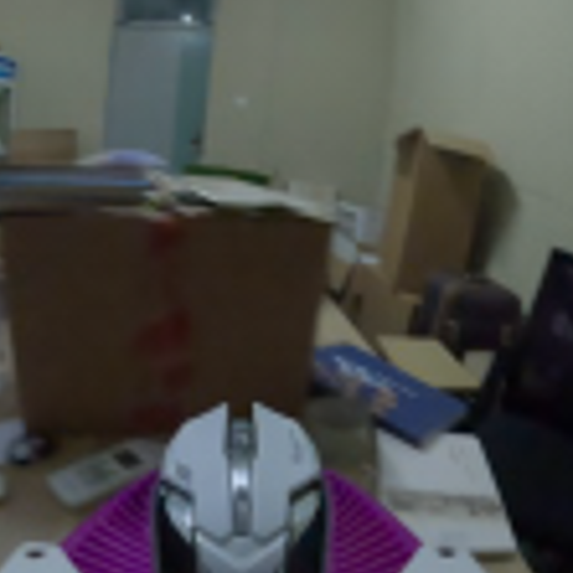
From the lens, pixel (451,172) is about 81.4 inches away.
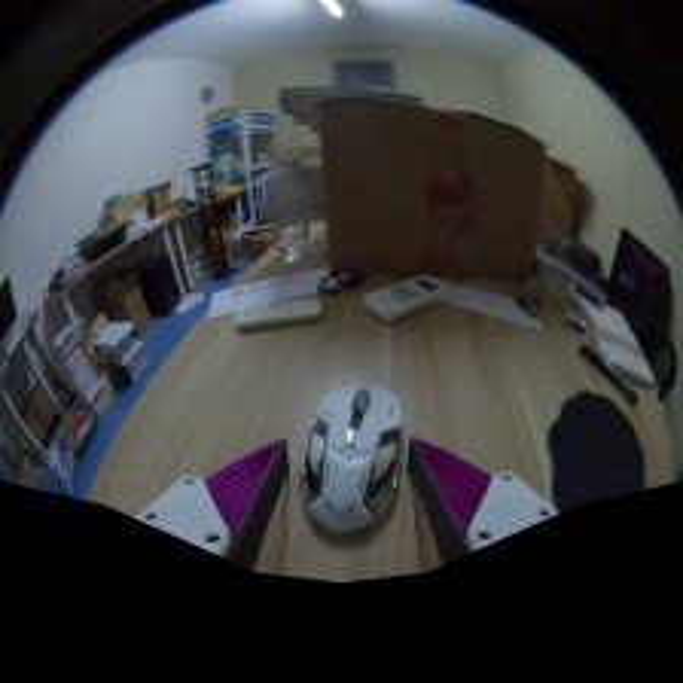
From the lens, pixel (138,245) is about 69.2 inches away.
